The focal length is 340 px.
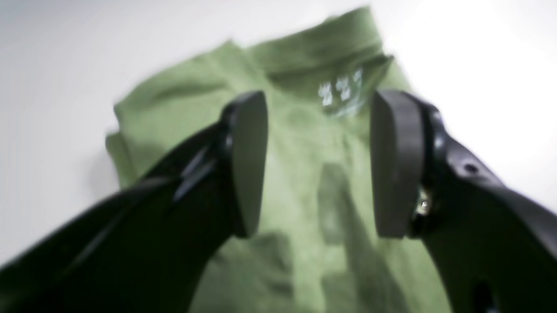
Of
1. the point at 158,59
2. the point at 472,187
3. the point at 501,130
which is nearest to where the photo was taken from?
the point at 472,187

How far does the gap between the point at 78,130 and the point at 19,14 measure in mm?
165

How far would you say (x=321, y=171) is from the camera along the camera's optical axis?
7.98 inches

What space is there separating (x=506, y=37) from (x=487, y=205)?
0.794 ft

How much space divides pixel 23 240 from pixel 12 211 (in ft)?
0.07

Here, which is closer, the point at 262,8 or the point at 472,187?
the point at 472,187

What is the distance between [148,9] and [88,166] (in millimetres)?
155

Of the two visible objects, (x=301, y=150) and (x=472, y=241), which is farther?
(x=301, y=150)

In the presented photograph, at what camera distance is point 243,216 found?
10.0 centimetres

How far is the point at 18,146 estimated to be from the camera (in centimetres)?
25.6

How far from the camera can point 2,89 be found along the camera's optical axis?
0.29 meters

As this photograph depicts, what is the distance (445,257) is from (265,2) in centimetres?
27.3

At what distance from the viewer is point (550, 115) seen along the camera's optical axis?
202mm

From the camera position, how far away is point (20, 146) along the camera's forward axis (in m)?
0.26

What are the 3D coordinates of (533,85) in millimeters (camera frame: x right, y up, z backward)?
(178, 49, -214)

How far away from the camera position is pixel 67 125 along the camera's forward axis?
0.26 meters

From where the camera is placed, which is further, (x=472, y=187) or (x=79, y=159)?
(x=79, y=159)

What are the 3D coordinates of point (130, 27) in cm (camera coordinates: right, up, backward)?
(-12.3, 11.0, -30.5)

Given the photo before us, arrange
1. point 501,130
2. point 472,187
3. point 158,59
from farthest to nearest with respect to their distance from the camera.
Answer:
point 158,59
point 501,130
point 472,187

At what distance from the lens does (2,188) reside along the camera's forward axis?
0.24 meters

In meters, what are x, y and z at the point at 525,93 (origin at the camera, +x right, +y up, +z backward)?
(0.169, 0.043, -0.212)

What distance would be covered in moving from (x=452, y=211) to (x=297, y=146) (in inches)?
5.39

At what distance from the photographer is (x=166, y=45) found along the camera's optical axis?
0.945 feet
